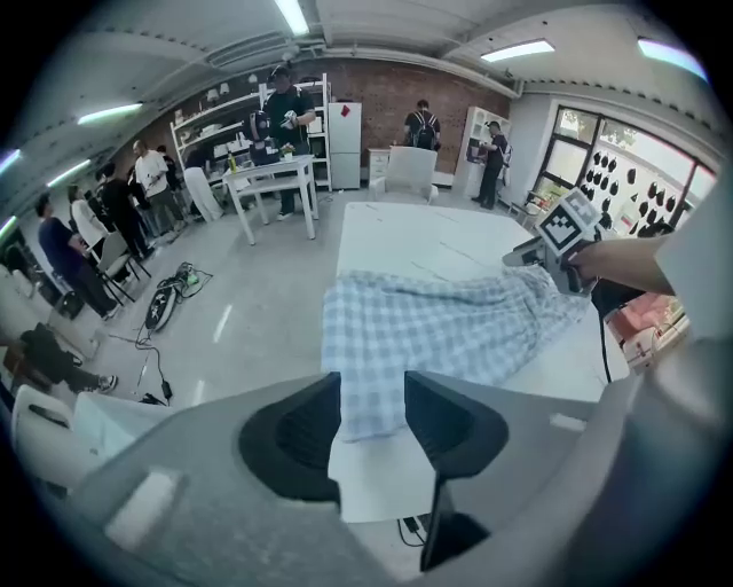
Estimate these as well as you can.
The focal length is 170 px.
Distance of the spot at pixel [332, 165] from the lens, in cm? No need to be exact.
266 centimetres.
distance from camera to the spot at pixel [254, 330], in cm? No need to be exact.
102 centimetres.
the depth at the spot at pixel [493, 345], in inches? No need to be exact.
8 inches.
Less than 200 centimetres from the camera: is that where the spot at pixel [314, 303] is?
Yes.
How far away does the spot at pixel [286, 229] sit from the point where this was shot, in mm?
1927 millimetres.
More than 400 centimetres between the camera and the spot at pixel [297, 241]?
No.
